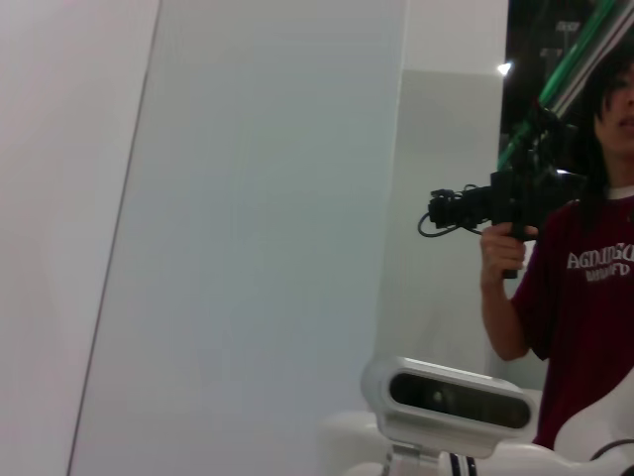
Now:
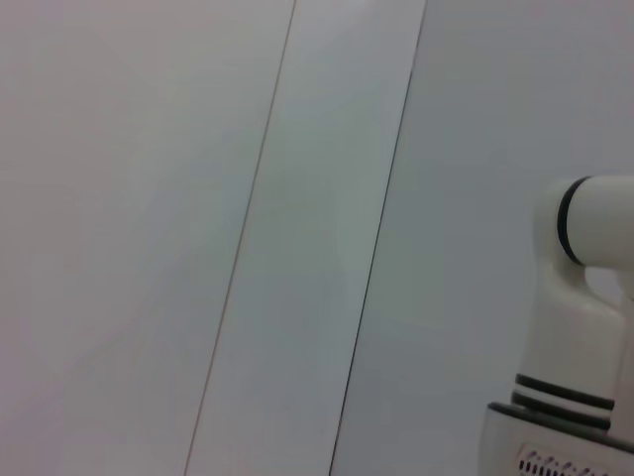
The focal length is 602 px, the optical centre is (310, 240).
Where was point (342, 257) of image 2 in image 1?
[57, 303]
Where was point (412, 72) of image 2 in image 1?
[147, 74]
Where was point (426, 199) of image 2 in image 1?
[168, 225]
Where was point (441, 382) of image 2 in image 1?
[190, 445]
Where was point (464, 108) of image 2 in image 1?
[209, 120]
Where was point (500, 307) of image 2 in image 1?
[256, 349]
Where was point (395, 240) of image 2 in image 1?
[132, 275]
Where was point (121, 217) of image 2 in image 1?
out of view
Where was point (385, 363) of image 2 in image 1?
[121, 430]
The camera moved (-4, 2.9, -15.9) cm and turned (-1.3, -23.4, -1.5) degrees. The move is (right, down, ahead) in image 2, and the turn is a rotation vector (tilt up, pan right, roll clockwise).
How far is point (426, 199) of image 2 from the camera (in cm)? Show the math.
Match in image 1: (168, 225)
Lens distortion: small
With the camera's turn undone = (168, 225) rotated by (1.3, 23.4, 1.5) degrees = (418, 211)
Disparity in y = 211 − 199 = 12 px
Pixels from centre = 211 − 240 = -29 px
Depth = (focal length × move down − pixels from centre × move ahead) / disparity = (602 × 2.9 − (-29) × (-15.9)) / 12 = (1745.8 − 461.1) / 12 = 1284.7 / 12 = 107.1 cm
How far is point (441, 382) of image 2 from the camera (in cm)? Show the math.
Match in image 1: (190, 445)
Lens distortion: small
With the camera's turn undone = (190, 445) rotated by (1.3, 23.4, 1.5) degrees = (434, 430)
Disparity in y = 430 − 382 = 48 px
Pixels from centre = 430 − 240 = 190 px
Depth = (focal length × move down − pixels from centre × move ahead) / disparity = (602 × 2.9 − 190 × (-15.9)) / 48 = (1745.8 − (-3021)) / 48 = 4766.8 / 48 = 99.3 cm
